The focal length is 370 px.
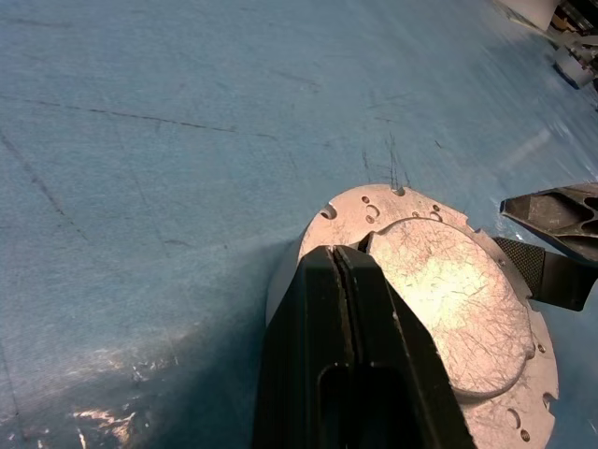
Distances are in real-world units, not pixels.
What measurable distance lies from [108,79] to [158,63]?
29mm

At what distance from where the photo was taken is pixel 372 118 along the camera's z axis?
25.0cm

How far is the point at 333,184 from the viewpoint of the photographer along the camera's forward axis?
192 millimetres

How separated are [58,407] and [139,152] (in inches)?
3.55

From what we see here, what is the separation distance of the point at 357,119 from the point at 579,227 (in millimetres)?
141

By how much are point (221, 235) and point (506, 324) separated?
102 millimetres

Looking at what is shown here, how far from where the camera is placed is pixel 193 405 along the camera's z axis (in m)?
0.107

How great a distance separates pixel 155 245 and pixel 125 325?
2.9 cm

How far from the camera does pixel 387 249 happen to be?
0.114 metres

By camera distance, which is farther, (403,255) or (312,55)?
(312,55)

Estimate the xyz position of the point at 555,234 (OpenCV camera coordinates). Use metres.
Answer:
(0.100, 0.003, 0.141)

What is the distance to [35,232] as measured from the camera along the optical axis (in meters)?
0.110

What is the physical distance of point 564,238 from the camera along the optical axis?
140 mm

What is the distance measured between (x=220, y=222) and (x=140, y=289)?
0.134ft

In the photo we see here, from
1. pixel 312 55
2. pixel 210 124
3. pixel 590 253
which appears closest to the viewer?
pixel 590 253

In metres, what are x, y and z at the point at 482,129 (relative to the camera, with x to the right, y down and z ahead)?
(0.175, -0.092, 0.345)

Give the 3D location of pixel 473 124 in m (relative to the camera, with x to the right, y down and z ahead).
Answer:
(0.164, -0.095, 0.339)

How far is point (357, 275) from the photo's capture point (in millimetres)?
77

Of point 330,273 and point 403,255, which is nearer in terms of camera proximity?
point 330,273

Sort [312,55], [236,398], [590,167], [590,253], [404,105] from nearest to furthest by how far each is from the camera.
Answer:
[236,398], [590,253], [312,55], [404,105], [590,167]

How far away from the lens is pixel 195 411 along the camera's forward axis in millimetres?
107

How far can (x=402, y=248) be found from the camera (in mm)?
116
